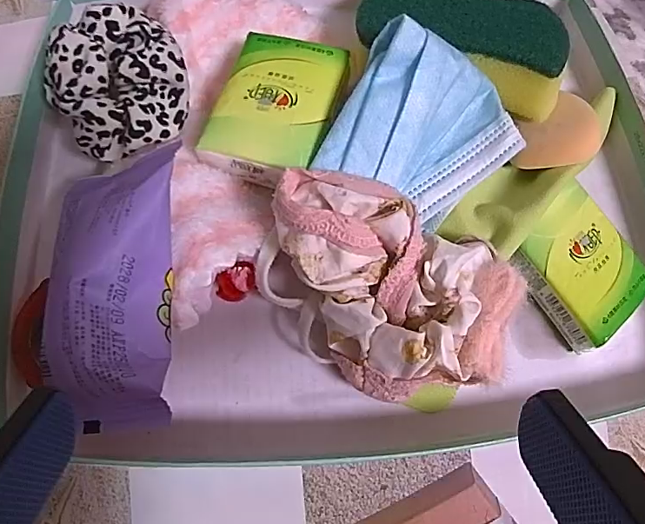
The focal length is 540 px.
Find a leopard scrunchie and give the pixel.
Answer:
[118,86]

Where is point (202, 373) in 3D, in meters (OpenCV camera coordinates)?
(-0.045, 0.043, 0.199)

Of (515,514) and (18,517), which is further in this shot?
(515,514)

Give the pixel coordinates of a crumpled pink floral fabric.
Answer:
[369,281]

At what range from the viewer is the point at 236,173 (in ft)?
0.672

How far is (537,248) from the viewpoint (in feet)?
0.661

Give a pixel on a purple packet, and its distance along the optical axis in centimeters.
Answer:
(109, 292), 15.9 centimeters

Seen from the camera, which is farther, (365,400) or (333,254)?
(365,400)

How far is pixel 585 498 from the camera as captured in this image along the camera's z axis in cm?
8.0

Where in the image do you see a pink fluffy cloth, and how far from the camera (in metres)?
(213, 12), 0.233 metres

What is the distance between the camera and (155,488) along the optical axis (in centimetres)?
18.4

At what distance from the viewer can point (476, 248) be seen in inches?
7.08

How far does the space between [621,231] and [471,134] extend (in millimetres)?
98

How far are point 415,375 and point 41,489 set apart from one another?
0.406 ft

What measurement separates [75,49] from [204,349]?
0.134m

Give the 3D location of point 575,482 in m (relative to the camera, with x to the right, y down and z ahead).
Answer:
(0.046, 0.040, 0.084)

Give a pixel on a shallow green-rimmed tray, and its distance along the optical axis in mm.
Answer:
(619,202), 238 mm

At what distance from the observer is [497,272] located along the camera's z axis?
0.576ft

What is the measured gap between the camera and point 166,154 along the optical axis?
0.171 metres

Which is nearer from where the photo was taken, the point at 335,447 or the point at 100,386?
the point at 100,386

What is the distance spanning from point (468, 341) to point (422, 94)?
91 millimetres

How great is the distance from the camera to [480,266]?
0.590ft

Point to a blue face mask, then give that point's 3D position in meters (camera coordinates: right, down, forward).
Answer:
(421,118), at (0.037, -0.053, 0.193)
